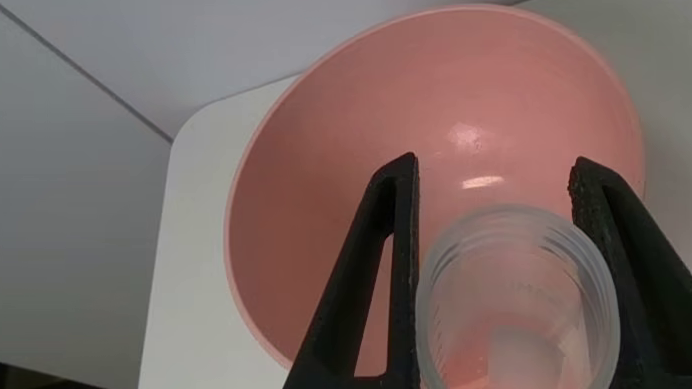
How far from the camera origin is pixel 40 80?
374 mm

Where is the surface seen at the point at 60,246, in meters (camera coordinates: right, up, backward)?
(-0.220, -0.041, -0.542)

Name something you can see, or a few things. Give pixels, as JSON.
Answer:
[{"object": "red tube", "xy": [516, 346]}]

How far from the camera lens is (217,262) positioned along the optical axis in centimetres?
34.6

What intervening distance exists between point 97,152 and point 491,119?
273mm

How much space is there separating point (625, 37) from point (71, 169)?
1.149 feet

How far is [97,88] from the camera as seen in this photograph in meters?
0.381

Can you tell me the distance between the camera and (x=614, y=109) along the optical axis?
0.656ft

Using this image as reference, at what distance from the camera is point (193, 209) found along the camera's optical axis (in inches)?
14.53

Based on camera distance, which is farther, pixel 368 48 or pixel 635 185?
pixel 368 48

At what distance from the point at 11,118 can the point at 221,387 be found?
8.15 inches

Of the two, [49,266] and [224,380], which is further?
[49,266]

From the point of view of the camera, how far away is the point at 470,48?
252mm

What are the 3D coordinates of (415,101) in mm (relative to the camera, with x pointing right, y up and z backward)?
(31, 40, -275)

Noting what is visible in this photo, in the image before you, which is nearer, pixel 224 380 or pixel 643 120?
pixel 643 120

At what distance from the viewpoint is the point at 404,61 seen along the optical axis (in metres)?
0.266

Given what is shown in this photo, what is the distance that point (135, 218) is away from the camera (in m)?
0.507

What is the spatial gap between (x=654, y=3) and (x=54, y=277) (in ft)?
1.698
